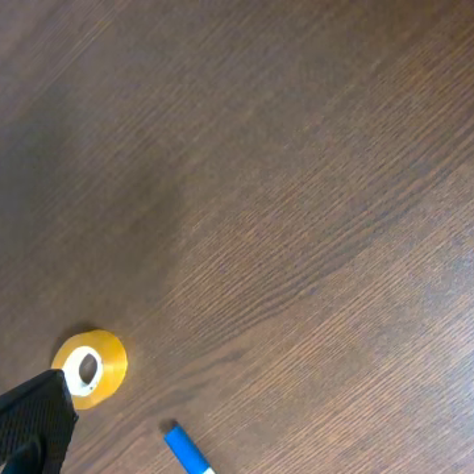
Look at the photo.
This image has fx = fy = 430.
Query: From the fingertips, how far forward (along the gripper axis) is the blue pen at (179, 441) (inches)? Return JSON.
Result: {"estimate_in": 5.8}
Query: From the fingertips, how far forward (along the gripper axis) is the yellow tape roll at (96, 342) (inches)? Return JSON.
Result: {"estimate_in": 7.3}
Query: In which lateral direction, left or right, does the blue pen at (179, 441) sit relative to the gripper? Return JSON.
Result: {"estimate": "left"}
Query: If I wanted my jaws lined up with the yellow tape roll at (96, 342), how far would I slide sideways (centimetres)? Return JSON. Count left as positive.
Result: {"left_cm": 13.9}
